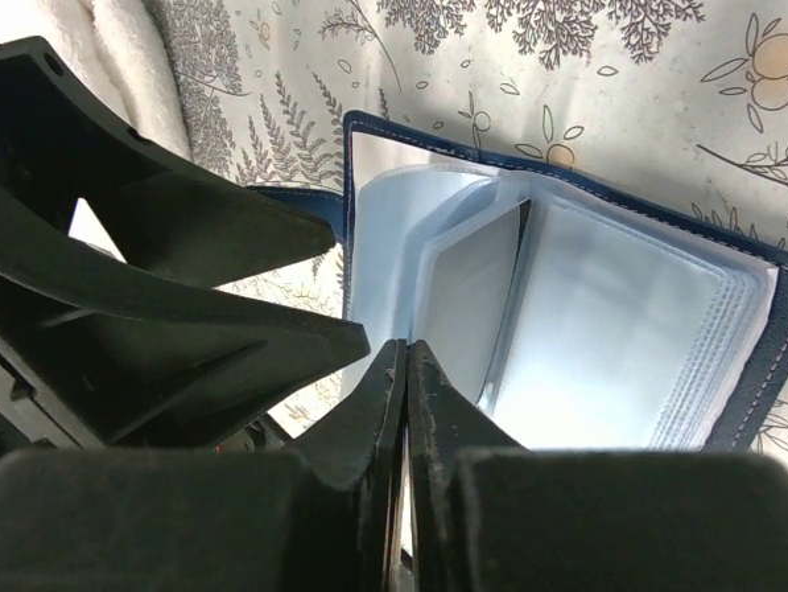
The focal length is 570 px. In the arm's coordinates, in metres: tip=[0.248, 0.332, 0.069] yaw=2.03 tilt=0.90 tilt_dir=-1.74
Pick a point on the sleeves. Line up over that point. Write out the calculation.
Sleeves: pixel (585, 341)
Where the gripper would land: (538, 288)
Gap right in the picture ≈ 0.018 m
Gap up in the picture ≈ -0.013 m
Picture right, in the arm's axes = (cos(yaw), sin(yaw)) = (cos(2.03), sin(2.03)) = (-0.443, 0.896)
Picture up, in the arm's axes = (-sin(yaw), cos(yaw)) = (-0.896, -0.443)
Move = gap right · picture right + gap up · picture up = 0.018 · (-0.443, 0.896) + (-0.013) · (-0.896, -0.443) = (0.004, 0.022) m
Goal = tip + move = (0.248, 0.332) + (0.004, 0.022) = (0.252, 0.354) m
Length of the move = √(0.004² + 0.022²) = 0.022 m
Lined up already (within 0.02 m)? 0.022 ≥ 0.02, so no
